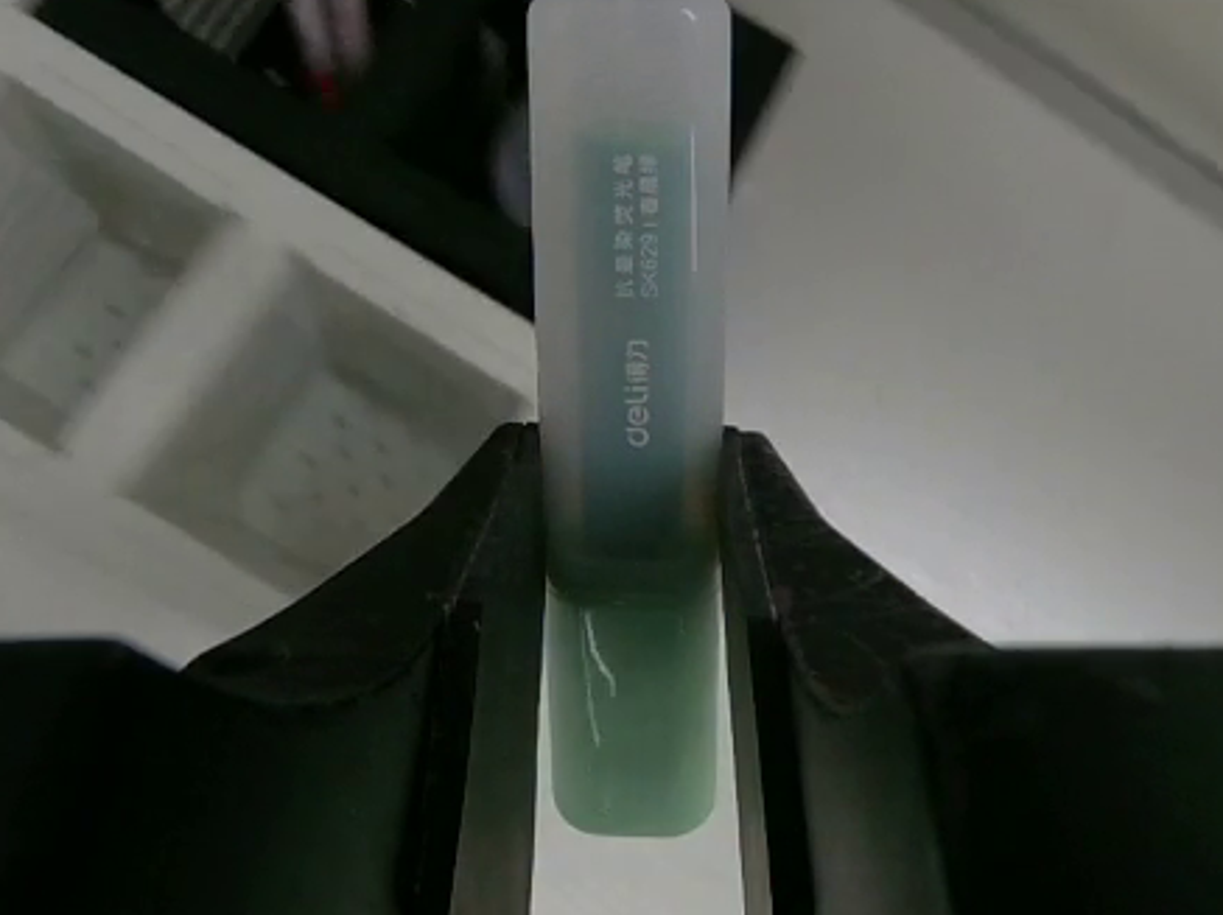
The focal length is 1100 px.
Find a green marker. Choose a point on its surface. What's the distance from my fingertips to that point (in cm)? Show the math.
Where the fingertips would meet: at (644, 451), depth ≈ 14.9 cm
Green marker: at (628, 37), depth ≈ 12.2 cm
Ahead = object depth − fingertip depth = 12.2 − 14.9 = -2.7 cm
Right of the fingertips ≈ -0.1 cm
Down from the fingertips ≈ -4.9 cm
Straight-line distance = √(ahead² + right² + down²) = √((-2.7)² + (-0.1)² + (-4.9)²) = 5.6 cm
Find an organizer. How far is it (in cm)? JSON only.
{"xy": [18, 267], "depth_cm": 33.9}
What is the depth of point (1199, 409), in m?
0.451
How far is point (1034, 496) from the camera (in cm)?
43.4
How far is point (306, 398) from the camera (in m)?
0.381
